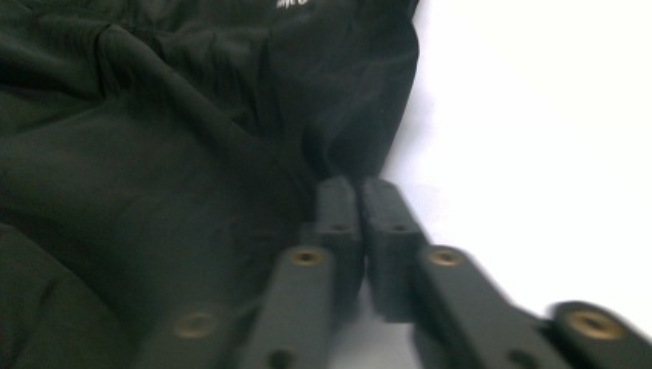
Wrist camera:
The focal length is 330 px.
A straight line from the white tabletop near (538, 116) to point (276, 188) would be 12.1 centimetres long.
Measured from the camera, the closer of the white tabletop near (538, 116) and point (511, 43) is the white tabletop near (538, 116).
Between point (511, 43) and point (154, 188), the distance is 19.3 centimetres.
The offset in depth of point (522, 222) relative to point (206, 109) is -4.4 centimetres.
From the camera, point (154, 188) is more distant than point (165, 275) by 3.3 centimetres.
